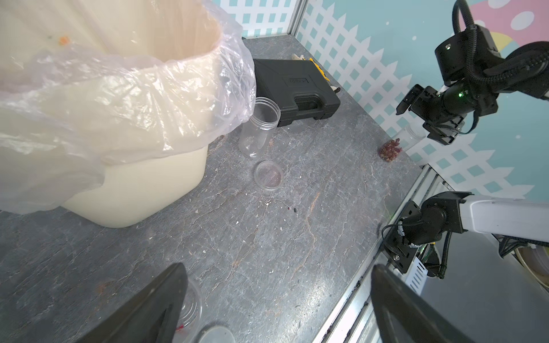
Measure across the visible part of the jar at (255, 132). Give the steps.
Real size ≈ 12.7 cm
Endpoints: (245, 156), (271, 100)
Size in pixels = √((271 − 245)² + (156 − 100)²) = 62 px
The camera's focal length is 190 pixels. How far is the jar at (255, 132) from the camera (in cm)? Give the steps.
Distance = focal length × real size ÷ size in pixels = 190 × 12.7 ÷ 62 = 38.9 cm
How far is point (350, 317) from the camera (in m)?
0.351
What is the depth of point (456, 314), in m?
0.423
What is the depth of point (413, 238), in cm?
44.7
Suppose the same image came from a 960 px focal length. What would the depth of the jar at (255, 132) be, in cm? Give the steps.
Distance = focal length × real size ÷ size in pixels = 960 × 12.7 ÷ 62 = 196.6 cm
